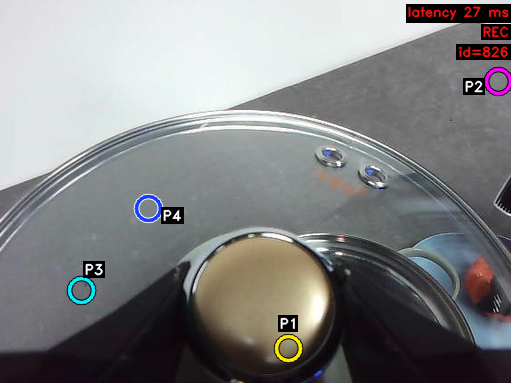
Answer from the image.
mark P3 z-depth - 17.6 cm
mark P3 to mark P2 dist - 96.1 cm
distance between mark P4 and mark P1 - 11.4 cm
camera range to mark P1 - 9.8 cm
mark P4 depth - 19.2 cm
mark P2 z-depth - 87.7 cm
